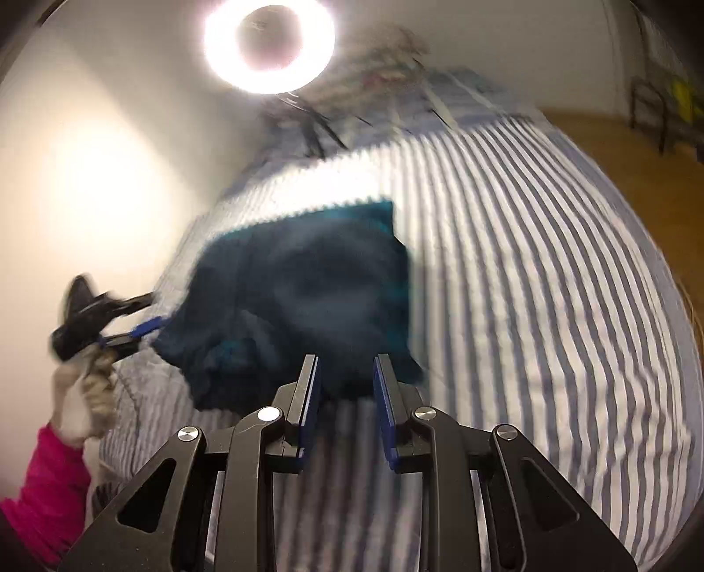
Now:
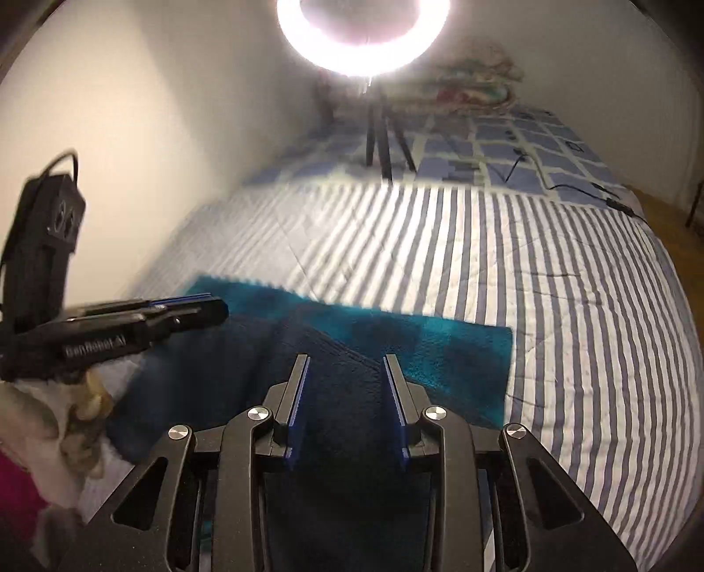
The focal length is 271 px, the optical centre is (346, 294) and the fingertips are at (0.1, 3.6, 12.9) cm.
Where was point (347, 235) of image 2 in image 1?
[301, 202]
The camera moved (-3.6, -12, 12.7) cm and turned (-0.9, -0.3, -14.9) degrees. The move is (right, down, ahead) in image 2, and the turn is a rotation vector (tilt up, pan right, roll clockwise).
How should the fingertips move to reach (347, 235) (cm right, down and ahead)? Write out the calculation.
Match in image 1: (301, 202)
Lens distortion: too large to triangulate
Estimated depth ≈ 35.7 cm
Right of the camera = (x - centre x) × depth / focal length = (347 - 346) × 35.7 / 271 = 0.1 cm
Down from the camera = (y - centre y) × depth / focal length = (235 - 294) × 35.7 / 271 = -7.8 cm
Offset = (right, down, depth) - fingertips = (0.1, -7.8, 35.7) - (0.1, 3.6, 12.9) = (0.0, -11.4, 22.8) cm
Between the fingers? no
